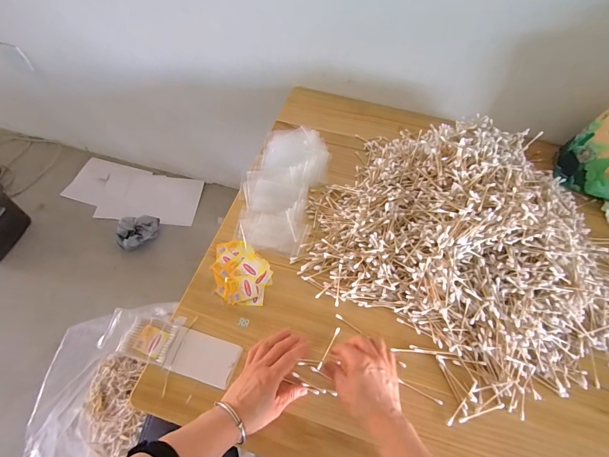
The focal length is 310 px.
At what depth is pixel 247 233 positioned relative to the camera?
0.619 meters

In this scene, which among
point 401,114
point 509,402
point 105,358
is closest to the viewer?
point 509,402

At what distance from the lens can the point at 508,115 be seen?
0.750 m

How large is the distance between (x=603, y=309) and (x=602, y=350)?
0.247 ft

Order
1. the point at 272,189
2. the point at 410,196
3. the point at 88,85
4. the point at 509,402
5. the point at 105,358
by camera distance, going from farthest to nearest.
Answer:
the point at 88,85
the point at 105,358
the point at 272,189
the point at 410,196
the point at 509,402

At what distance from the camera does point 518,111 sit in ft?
2.412

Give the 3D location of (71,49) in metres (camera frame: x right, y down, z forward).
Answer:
(-1.341, -1.033, 1.799)

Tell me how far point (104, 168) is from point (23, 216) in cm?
49.7

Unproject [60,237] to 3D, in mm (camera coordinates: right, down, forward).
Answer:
(-1348, 51, 1726)

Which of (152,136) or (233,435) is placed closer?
(233,435)

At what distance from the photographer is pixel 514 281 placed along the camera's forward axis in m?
0.521

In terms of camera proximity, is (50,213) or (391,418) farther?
(50,213)

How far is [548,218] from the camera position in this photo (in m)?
0.573

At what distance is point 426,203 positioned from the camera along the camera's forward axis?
0.591m

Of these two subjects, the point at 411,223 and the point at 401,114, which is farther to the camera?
the point at 401,114

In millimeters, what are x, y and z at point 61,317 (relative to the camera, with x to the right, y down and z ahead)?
(-1091, 400, 1399)

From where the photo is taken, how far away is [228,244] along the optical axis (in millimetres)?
611

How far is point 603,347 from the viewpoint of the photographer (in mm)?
514

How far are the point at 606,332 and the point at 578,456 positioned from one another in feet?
0.684

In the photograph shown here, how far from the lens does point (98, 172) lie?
193.8cm

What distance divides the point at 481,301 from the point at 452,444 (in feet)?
0.704

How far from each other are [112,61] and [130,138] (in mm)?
498

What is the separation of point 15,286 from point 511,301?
6.988ft
